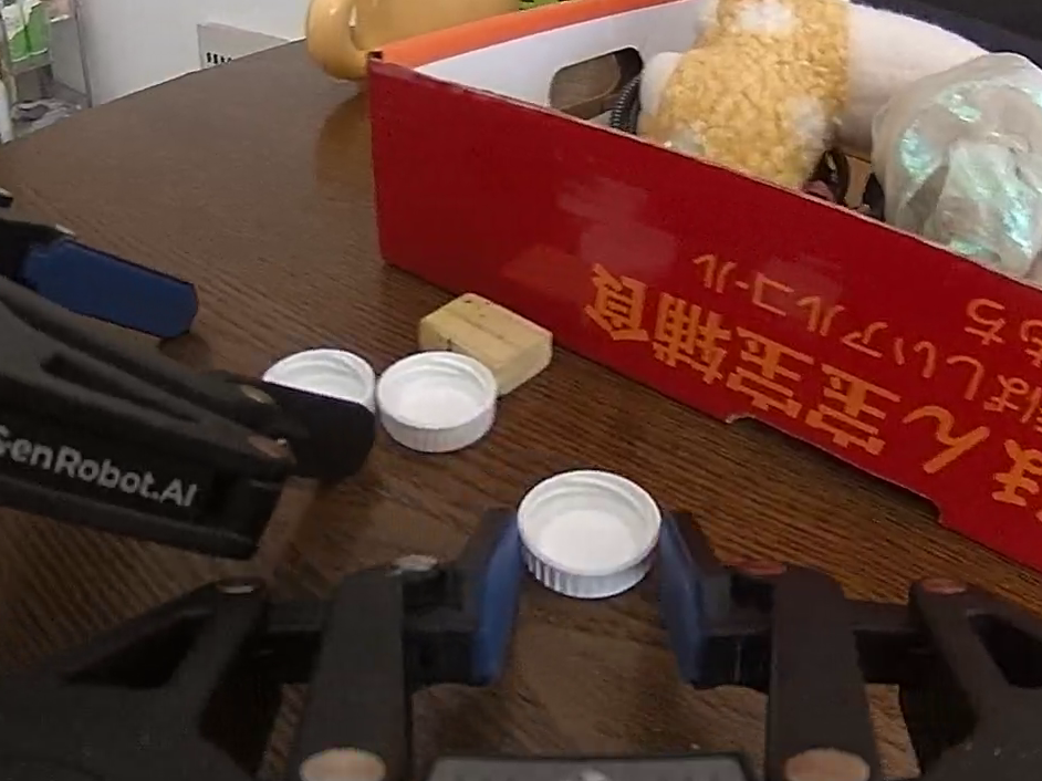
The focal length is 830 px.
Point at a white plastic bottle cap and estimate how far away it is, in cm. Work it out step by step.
Position in the image: (590, 528)
Edges: (573, 598), (598, 470)
Size in pixels = √((598 - 573)² + (598 - 470)²) = 130 px
True size ≈ 2.6 cm
Depth = focal length × true size / size in pixels = 830 × 2.6 / 130 = 16.6 cm
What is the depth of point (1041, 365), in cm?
14.9
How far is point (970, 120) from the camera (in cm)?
18.4
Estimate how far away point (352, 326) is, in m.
0.239
